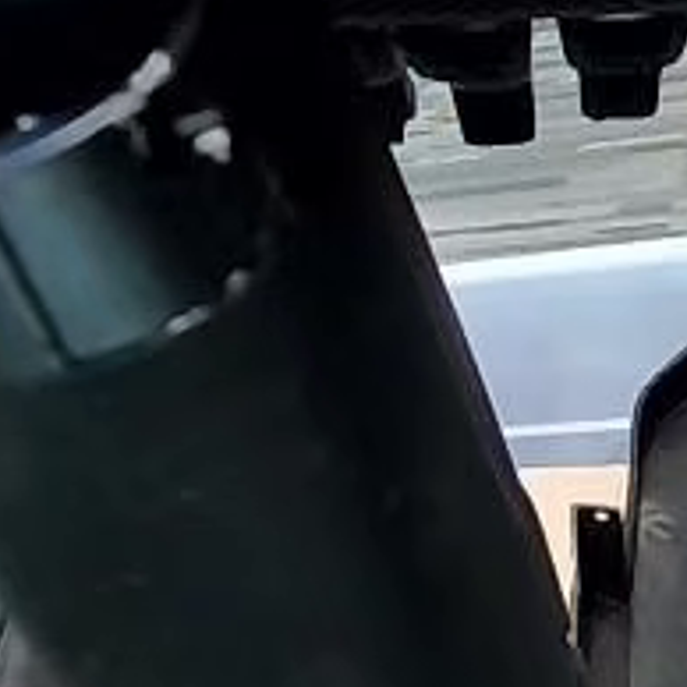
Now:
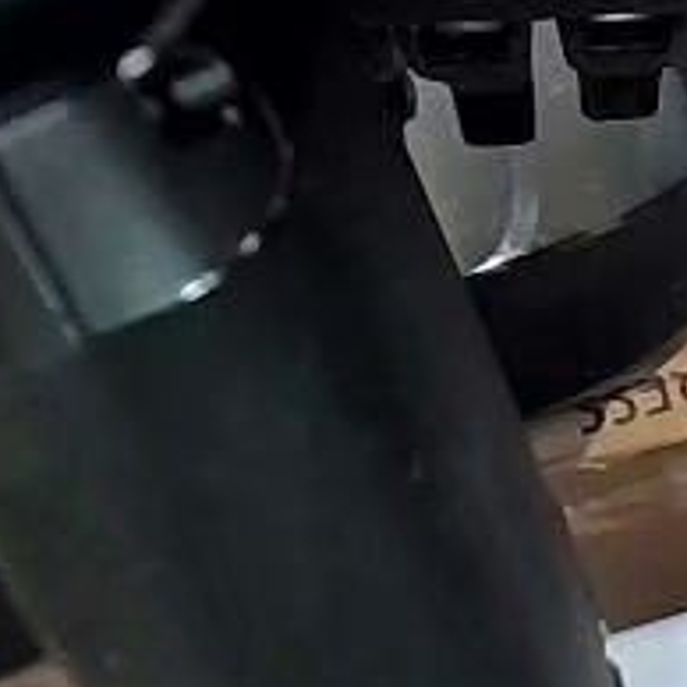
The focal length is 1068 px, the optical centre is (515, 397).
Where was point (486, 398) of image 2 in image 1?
on the gripper
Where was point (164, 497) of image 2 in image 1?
on the gripper
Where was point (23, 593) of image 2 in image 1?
on the gripper
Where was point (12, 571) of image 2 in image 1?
on the gripper
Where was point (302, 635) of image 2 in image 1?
on the gripper
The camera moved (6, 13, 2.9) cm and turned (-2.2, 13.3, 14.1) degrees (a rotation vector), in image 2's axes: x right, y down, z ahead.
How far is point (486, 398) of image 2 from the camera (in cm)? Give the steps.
In image 1: it moves with the camera, so can't triangulate
Depth ≈ 7.9 cm
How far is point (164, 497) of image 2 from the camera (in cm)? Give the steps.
In image 1: it moves with the camera, so can't triangulate
Depth ≈ 6.2 cm
